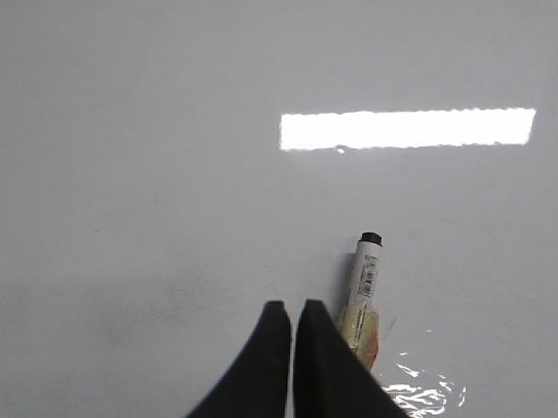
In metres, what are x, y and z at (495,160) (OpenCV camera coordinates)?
(0.157, -0.035, 0.363)

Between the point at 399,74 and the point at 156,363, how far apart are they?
0.262 metres

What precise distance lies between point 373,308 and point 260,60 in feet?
0.633

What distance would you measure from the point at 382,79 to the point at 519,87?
0.106m

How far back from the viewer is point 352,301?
0.307 metres

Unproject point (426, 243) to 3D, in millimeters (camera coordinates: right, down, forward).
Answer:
(101, 23, 345)

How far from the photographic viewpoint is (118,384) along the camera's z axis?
31.1 centimetres

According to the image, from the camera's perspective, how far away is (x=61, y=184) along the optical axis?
1.105 ft

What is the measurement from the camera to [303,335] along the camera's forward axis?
9.9 cm

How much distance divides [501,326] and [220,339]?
184 mm

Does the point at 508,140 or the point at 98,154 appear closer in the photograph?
the point at 98,154

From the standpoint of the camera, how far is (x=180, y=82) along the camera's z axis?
1.181ft

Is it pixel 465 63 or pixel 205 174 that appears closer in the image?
pixel 205 174

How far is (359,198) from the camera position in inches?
13.75

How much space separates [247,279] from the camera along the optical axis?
33.1 centimetres

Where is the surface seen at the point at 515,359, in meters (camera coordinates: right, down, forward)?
(0.154, 0.098, 0.331)

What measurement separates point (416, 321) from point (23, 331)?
24.4cm

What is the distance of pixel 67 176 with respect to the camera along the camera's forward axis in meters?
0.338

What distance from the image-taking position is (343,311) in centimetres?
31.0

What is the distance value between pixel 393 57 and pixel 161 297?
0.239 m
